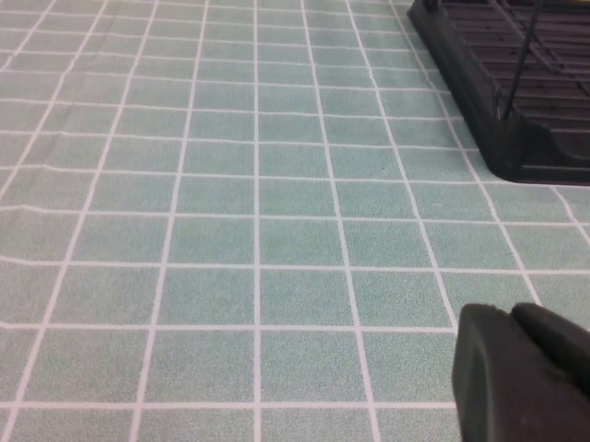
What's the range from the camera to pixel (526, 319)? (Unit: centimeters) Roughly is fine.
Estimated at 11 cm.
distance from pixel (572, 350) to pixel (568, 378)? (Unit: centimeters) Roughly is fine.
That's roughly 1 cm.
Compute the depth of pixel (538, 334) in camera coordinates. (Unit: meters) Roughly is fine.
It's 0.10 m away.
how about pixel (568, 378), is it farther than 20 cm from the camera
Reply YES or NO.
NO
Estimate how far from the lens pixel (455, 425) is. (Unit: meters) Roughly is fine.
0.25 m.
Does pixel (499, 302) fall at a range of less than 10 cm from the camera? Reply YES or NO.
NO
